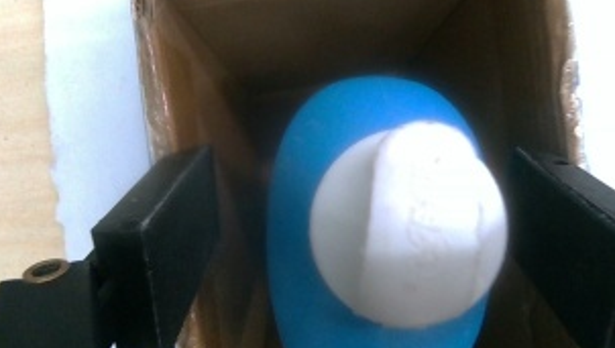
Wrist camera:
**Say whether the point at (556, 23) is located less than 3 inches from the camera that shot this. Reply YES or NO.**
NO.

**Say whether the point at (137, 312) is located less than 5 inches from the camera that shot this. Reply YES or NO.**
YES.

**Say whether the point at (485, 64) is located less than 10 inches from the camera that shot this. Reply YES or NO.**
YES.

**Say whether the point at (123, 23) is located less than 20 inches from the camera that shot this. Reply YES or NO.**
YES.

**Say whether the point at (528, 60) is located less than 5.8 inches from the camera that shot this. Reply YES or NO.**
YES.

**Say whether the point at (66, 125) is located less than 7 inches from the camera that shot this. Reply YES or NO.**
NO.

